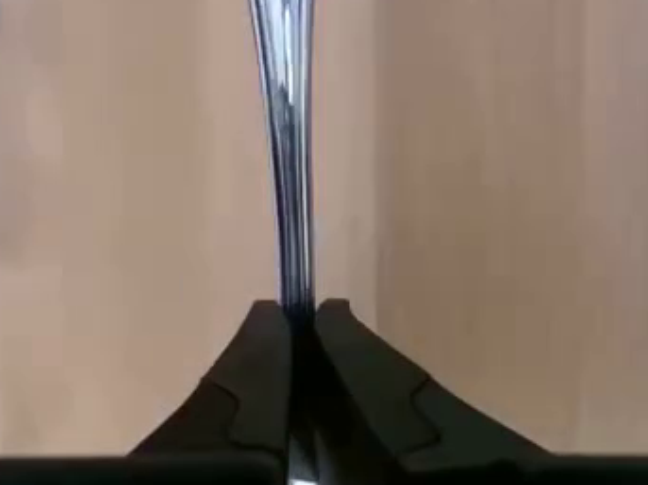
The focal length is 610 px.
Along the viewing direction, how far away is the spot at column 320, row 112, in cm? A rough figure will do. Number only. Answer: 15
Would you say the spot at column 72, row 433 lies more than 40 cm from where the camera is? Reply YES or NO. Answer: NO.
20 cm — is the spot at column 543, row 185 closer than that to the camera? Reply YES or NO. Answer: YES.
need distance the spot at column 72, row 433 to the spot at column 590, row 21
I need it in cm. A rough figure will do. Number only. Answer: 17
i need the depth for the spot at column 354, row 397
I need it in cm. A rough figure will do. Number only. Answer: 7
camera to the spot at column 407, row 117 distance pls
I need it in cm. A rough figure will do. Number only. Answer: 15
